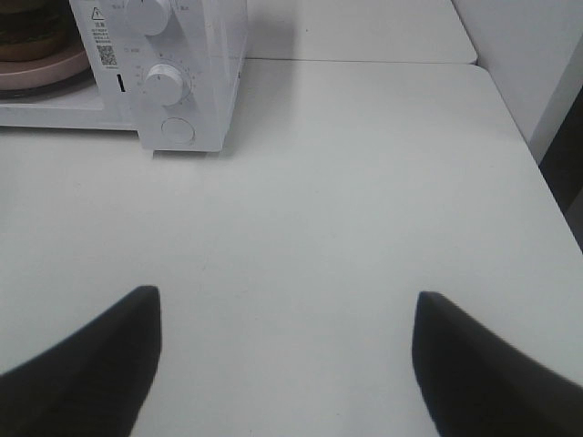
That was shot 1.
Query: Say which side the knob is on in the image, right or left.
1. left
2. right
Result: 1
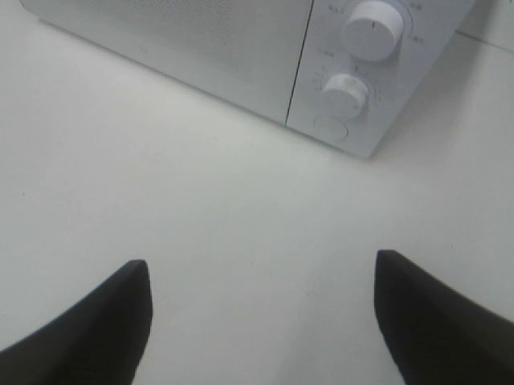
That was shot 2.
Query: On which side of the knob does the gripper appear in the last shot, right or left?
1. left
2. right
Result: 1
